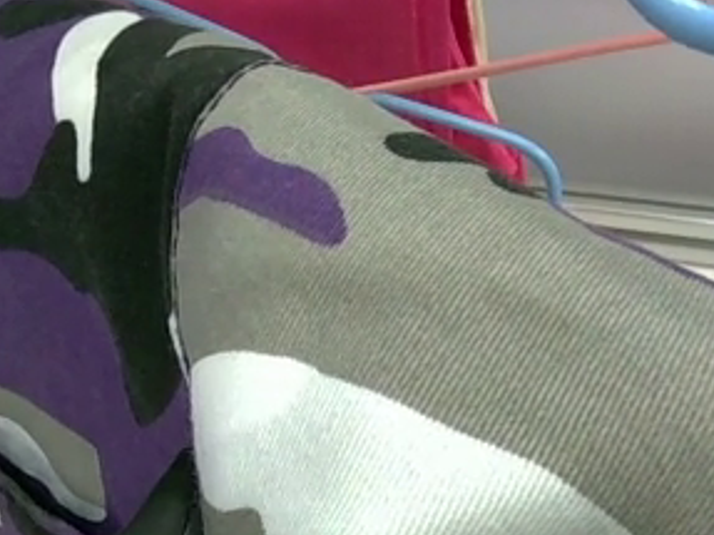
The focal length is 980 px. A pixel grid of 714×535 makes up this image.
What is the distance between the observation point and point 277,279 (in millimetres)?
113

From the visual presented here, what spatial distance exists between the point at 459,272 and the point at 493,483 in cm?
2.4

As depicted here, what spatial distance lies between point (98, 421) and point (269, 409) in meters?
0.071

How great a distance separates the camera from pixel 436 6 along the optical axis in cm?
49.5

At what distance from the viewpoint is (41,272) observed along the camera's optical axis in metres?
0.165

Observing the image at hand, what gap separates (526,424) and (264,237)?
0.133 feet

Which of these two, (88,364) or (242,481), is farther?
(88,364)

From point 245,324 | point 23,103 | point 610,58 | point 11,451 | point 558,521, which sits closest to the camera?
point 558,521

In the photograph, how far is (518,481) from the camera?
0.091 metres

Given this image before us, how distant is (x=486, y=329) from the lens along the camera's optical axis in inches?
3.95

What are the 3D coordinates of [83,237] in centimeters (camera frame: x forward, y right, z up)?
(15.4, -4.4, 0.5)

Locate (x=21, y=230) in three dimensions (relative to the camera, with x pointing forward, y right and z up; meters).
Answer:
(0.167, -0.059, 0.007)

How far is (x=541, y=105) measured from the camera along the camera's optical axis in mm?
846

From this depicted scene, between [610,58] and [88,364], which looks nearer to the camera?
[88,364]

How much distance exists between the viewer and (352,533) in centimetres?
9.1

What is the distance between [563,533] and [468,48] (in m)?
0.443

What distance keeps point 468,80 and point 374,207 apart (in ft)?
1.340

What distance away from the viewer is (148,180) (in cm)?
14.2

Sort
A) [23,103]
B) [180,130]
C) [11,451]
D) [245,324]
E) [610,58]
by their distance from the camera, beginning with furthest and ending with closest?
[610,58] → [11,451] → [23,103] → [180,130] → [245,324]

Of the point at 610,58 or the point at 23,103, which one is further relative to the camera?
the point at 610,58

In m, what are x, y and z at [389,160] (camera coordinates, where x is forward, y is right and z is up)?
(0.122, 0.004, 0.013)

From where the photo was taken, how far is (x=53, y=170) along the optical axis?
158 millimetres

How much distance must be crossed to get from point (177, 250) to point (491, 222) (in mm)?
45
